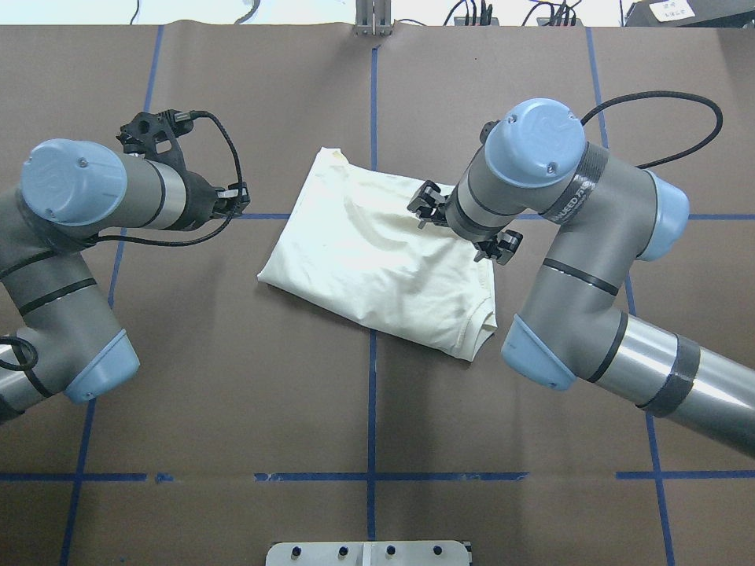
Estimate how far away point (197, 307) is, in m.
0.838
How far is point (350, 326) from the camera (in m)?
0.827
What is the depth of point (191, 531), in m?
0.730
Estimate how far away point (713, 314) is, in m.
0.847
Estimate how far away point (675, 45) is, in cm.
102.7
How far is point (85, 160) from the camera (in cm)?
47.8
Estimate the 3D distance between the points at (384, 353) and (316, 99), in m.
0.477
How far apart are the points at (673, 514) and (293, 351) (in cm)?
57.2
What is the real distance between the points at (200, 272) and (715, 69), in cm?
98.7
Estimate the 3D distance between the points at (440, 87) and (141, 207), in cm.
62.1
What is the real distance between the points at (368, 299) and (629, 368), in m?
0.412
